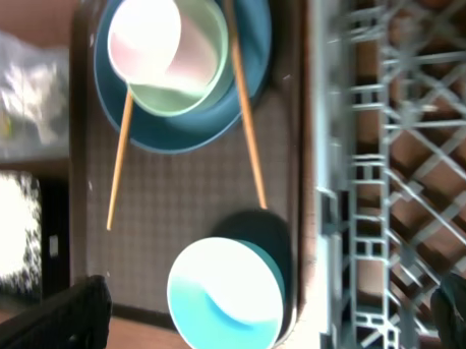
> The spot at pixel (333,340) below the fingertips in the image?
Yes.
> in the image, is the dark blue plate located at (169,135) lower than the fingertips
No.
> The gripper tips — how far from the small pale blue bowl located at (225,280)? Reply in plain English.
The small pale blue bowl located at (225,280) lies roughly 10.8 inches from the fingertips.
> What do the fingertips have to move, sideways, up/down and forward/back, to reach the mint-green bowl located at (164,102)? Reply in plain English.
The gripper-frame move from the fingertips to the mint-green bowl located at (164,102) is 4.1 inches left, 0.2 inches up and 10.3 inches forward.
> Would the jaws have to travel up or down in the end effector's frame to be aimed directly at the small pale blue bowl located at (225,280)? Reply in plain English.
To aim directly at the small pale blue bowl located at (225,280), the end effector must shift, in its own frame, down.
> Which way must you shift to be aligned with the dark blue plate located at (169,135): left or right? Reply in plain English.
With respect to the fingers, the dark blue plate is located on the left.
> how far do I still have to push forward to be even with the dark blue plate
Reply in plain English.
To be level with the dark blue plate, the gripper must still advance 10.8 inches.
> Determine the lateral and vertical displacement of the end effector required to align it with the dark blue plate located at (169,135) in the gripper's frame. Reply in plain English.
To line the gripper up with the dark blue plate located at (169,135) in its own frame, it should move 4.2 inches left and 1.3 inches down.
